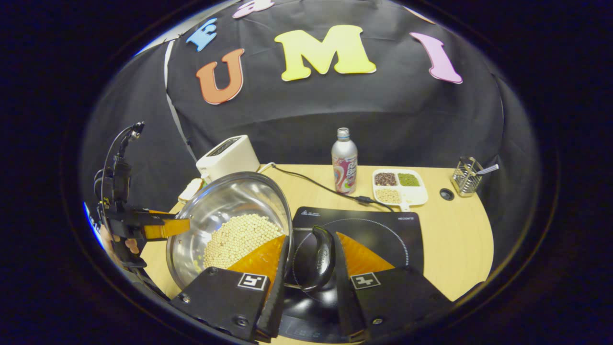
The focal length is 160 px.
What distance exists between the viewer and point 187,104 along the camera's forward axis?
594 millimetres

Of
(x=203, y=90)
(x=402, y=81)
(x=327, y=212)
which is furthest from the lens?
(x=203, y=90)

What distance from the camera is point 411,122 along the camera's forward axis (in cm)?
45.5

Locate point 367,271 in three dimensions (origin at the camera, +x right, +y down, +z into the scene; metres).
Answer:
(0.038, 0.069, 0.075)

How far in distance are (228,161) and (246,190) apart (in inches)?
10.72

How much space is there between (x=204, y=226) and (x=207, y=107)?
0.716 meters

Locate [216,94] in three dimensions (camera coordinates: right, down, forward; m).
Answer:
(-0.448, -0.454, 0.549)

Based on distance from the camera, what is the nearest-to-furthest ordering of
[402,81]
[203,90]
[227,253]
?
[227,253] < [402,81] < [203,90]

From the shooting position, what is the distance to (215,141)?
0.737m

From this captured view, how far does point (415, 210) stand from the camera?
1.011 feet

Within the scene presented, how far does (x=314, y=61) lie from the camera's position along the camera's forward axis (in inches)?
16.54

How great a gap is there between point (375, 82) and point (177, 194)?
1.204 meters

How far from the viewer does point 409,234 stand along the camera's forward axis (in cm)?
22.9

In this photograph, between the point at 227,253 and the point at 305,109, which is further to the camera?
the point at 305,109

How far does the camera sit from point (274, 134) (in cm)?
65.6

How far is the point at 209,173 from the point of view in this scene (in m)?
0.421

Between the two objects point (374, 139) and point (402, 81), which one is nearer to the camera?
point (402, 81)

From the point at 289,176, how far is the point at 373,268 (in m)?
0.495

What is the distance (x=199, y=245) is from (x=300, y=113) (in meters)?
0.592

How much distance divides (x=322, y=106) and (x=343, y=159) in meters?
0.312

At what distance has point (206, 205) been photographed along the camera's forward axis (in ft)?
0.816

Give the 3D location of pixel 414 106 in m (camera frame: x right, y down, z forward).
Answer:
(0.392, -0.293, 0.410)
